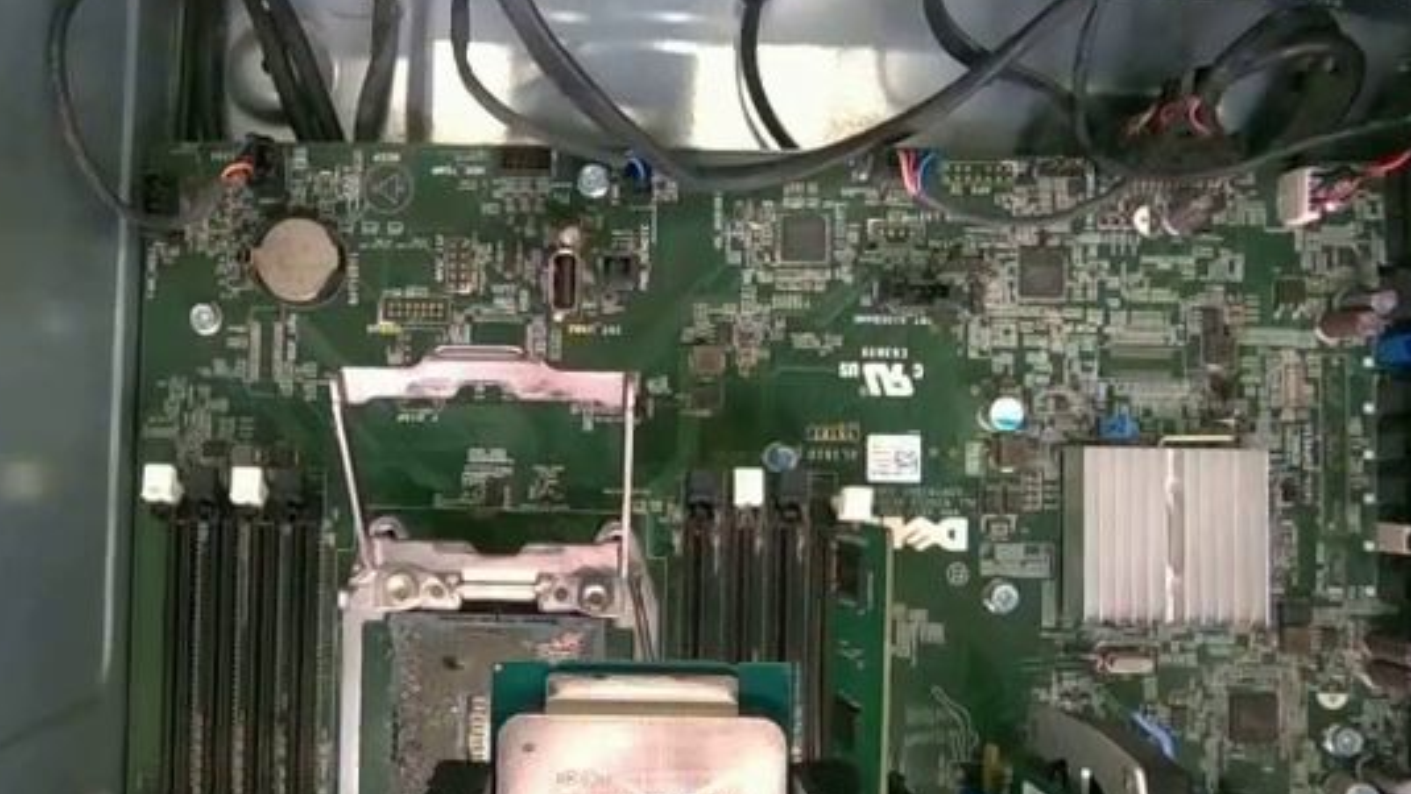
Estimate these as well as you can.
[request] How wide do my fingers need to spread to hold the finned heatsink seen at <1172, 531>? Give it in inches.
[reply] 1.8 in
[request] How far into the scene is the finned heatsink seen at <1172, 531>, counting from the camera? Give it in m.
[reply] 0.241 m
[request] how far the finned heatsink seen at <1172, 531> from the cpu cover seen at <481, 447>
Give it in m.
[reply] 0.163 m
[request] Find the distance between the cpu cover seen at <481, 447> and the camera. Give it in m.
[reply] 0.254 m
